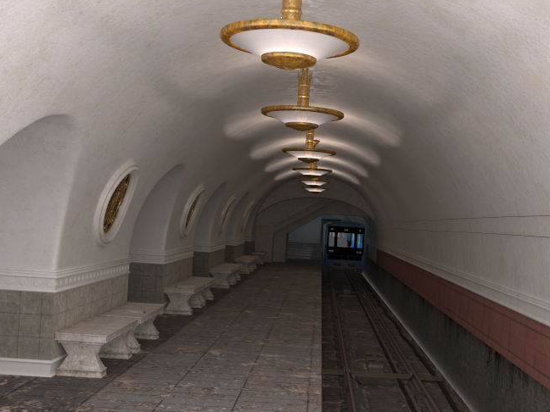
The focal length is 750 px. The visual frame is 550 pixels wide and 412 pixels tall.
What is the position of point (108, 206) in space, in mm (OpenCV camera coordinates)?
(-2242, 8, 10258)

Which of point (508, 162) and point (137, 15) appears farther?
point (508, 162)

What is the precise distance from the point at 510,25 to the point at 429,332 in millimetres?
12558

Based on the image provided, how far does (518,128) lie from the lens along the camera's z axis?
742 centimetres

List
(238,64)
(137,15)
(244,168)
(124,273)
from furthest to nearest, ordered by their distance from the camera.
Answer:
1. (244,168)
2. (124,273)
3. (238,64)
4. (137,15)

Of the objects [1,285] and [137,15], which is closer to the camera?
[137,15]

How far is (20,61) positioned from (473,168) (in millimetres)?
6445

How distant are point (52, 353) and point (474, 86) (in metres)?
5.57

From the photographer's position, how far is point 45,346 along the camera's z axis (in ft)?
28.8

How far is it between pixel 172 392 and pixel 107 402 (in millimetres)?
821

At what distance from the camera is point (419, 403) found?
41.3 feet

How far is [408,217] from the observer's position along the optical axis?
798 inches

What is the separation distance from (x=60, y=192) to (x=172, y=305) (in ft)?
21.7

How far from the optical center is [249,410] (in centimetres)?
764

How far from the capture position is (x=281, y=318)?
1504cm

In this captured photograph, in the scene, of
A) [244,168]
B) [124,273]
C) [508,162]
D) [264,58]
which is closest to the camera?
[264,58]

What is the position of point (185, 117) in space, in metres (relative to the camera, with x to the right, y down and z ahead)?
(-1.28, -1.27, 10.88)

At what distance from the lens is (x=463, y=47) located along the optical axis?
6776 mm

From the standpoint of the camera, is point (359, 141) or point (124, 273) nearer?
point (124, 273)

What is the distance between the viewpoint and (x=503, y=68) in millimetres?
6521

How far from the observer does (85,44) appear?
6399 mm

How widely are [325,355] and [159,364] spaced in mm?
7617

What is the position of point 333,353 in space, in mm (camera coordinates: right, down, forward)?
(1340, 3395, 17227)
